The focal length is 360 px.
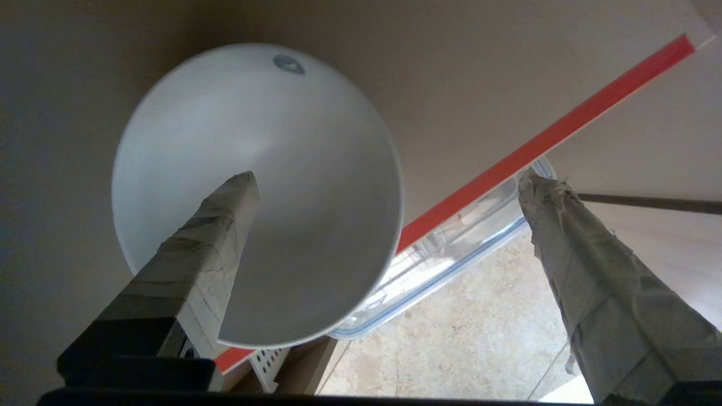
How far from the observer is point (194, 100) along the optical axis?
0.508 ft

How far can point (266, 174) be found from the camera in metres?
0.182

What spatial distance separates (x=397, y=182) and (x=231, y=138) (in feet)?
0.307

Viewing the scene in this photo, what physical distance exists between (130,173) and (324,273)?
93 millimetres

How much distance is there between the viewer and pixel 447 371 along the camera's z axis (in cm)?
69.6

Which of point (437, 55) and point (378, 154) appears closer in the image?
point (378, 154)

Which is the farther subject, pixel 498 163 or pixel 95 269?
pixel 95 269

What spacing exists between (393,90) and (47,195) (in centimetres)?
22.2

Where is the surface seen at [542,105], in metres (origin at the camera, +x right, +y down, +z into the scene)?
(0.093, -0.051, 0.185)

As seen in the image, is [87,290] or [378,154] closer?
[378,154]

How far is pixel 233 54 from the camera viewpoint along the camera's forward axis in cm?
13.6

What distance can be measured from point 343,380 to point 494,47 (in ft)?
2.299

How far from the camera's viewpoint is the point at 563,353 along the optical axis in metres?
0.663

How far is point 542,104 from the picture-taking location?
0.607 feet

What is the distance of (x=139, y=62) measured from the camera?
21.2 centimetres

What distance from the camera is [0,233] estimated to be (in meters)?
0.226

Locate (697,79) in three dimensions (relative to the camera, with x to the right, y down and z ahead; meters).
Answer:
(0.180, -0.067, 0.191)
